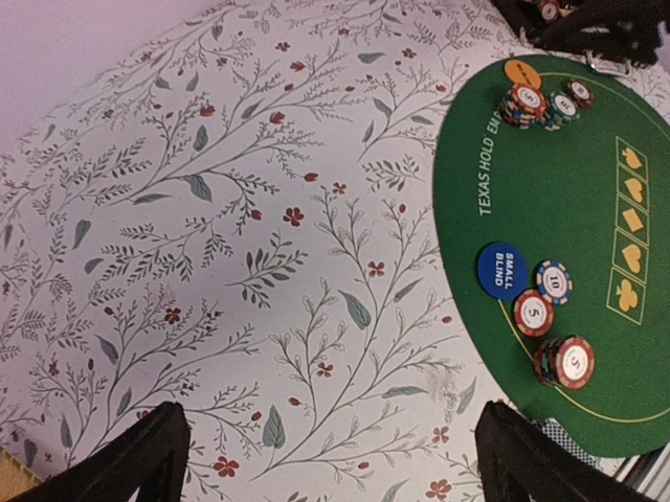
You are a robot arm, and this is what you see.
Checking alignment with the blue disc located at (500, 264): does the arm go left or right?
right
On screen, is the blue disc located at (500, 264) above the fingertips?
yes
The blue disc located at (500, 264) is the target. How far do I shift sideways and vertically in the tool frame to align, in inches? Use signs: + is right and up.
5.5, -1.7
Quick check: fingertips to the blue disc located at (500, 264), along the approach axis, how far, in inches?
7.0
